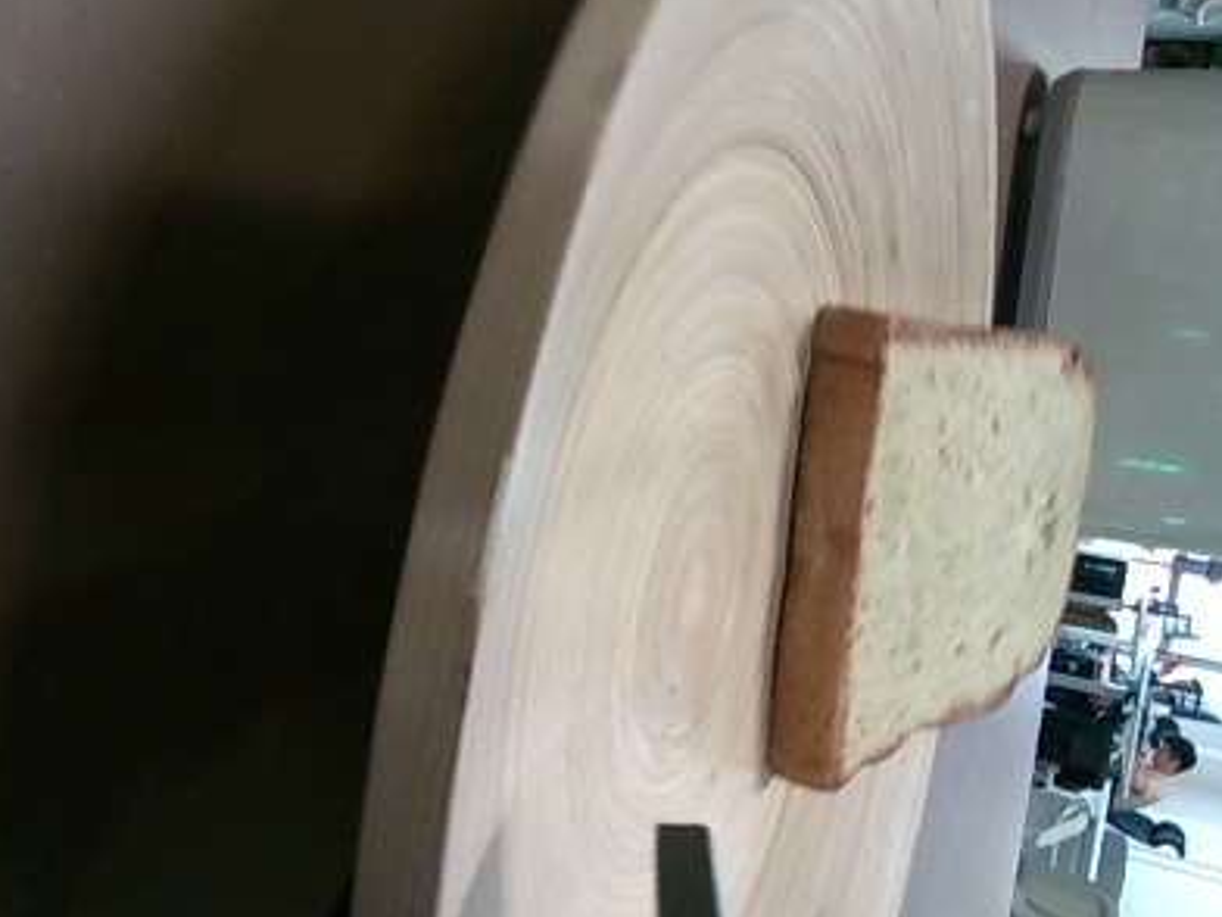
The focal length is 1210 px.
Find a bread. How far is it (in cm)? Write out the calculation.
Location: (939, 478)
Edge pixels: (909, 733), (959, 327)
Size in the image = √((959 − 909)² + (733 − 327)²) = 409 px
Physical size ≈ 11.2 cm
Distance from the camera = focal length × physical size / size in the image = 1210 × 11.2 / 409 = 33.1 cm
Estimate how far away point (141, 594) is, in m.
0.129
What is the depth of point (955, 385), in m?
0.309
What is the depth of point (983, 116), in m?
0.320
